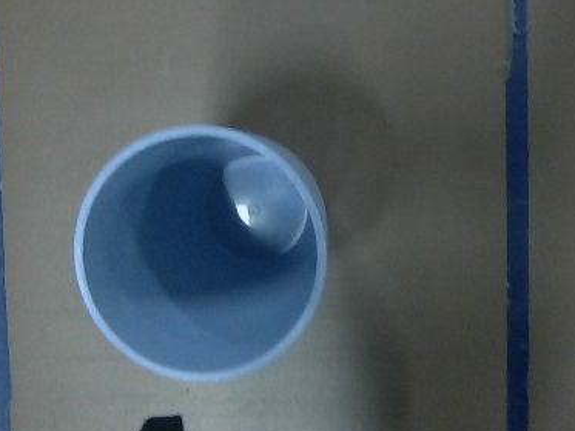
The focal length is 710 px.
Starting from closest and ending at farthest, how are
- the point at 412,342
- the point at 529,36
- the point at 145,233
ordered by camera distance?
the point at 145,233
the point at 529,36
the point at 412,342

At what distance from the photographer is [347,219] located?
32.4 centimetres

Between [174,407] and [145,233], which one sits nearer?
[145,233]

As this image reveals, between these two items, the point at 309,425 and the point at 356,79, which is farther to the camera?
the point at 309,425

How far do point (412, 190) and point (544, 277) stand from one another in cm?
7.2

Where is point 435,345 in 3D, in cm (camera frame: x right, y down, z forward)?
(6.8, 6.0, 32.7)

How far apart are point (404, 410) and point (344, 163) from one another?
117mm

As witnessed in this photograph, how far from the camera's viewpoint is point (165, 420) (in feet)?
0.480

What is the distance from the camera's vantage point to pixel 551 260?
31.5cm

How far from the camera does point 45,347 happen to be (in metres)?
0.350

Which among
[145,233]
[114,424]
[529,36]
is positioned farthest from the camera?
[114,424]

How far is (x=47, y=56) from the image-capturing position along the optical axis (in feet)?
1.081

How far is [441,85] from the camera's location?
310mm

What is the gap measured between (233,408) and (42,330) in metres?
0.097

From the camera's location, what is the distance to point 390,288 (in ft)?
1.068

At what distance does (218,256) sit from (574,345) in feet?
0.543

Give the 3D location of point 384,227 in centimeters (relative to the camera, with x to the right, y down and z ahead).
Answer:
(4.4, 0.5, 32.2)

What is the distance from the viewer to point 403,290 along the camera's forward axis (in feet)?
1.066

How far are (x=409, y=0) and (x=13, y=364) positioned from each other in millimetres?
249

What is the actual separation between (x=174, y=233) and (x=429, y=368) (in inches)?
5.14

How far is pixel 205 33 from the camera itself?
31.9 cm

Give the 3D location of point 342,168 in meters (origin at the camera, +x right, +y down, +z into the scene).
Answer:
(0.025, -0.021, 0.320)

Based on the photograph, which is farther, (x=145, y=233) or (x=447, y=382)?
(x=447, y=382)
